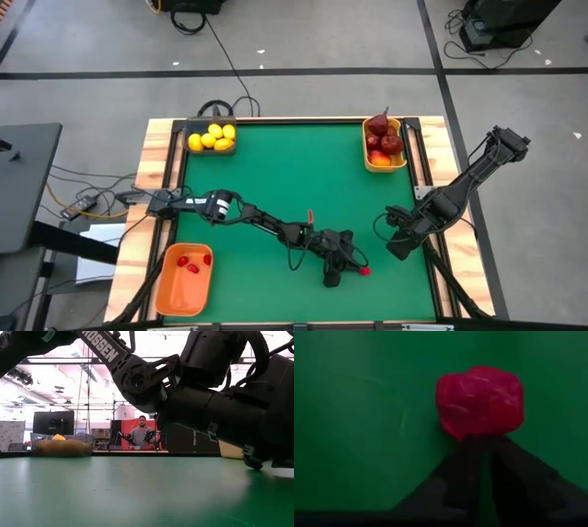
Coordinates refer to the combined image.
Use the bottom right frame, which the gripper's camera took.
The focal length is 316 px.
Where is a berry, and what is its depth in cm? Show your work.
Location: (479, 402)
Opposite edges: (436, 408), (523, 395)
Size in pixels = √((523 - 436)² + (408 - 395)²) = 88 px
Real size ≈ 3.0 cm
Distance = focal length · real size / size in pixels = 316 · 3.0 / 88 = 10.8 cm
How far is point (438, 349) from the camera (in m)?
0.161
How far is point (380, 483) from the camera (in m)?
0.104
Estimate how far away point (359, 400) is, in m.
0.127
